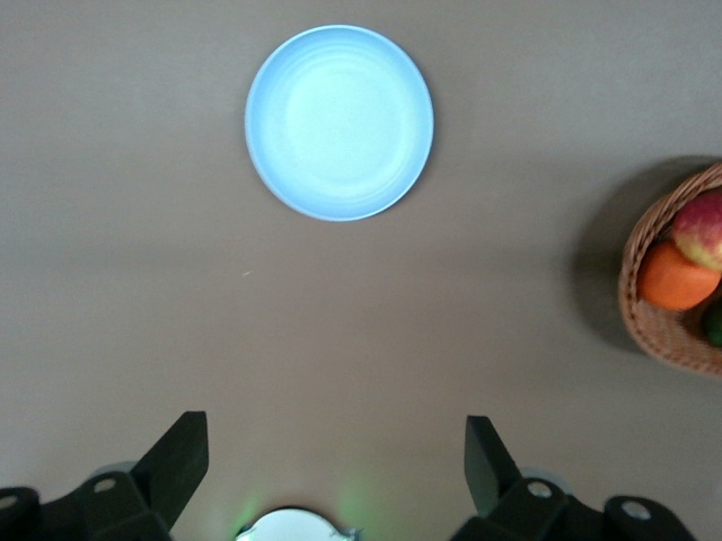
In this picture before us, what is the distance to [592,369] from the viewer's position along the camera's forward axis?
1.877 ft

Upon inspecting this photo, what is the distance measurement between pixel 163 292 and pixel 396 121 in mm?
364

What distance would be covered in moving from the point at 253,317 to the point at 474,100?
1.222 feet

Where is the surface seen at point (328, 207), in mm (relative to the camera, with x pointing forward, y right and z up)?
(499, -41, 77)

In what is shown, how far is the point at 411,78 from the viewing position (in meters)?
0.447

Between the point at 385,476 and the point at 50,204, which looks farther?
the point at 385,476

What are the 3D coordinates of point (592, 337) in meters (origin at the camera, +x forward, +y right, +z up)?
(0.556, 0.292, -0.080)

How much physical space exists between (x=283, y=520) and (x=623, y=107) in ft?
2.357

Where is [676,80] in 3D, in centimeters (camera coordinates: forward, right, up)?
(45.0, 32.4, 20.3)

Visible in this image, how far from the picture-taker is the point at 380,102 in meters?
0.467

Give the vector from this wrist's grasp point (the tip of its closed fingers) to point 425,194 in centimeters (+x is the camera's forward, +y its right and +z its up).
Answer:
(34.1, 8.1, 15.6)

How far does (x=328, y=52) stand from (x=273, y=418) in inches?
18.90

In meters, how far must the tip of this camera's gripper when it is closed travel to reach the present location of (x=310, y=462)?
0.537

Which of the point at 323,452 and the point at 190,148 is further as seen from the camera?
the point at 323,452

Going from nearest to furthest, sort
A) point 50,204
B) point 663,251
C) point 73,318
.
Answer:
point 663,251 < point 50,204 < point 73,318

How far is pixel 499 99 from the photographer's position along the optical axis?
466 mm

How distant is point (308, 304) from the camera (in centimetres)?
56.1

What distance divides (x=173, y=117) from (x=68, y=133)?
12.9 cm

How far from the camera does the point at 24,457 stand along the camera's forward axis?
678 millimetres

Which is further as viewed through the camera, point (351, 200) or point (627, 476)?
point (627, 476)

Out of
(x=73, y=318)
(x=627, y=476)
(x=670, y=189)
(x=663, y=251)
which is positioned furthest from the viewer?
(x=627, y=476)

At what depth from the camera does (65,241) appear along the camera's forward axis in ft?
1.802

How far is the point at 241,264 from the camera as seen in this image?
1.794 feet

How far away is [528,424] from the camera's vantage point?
606 millimetres

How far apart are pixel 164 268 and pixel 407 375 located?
34.6 cm

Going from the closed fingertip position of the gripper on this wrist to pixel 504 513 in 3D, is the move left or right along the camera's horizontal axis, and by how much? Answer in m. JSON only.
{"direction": "right", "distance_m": 0.041}

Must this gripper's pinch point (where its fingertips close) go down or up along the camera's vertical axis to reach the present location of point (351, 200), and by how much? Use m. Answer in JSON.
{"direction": "up", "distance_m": 0.148}
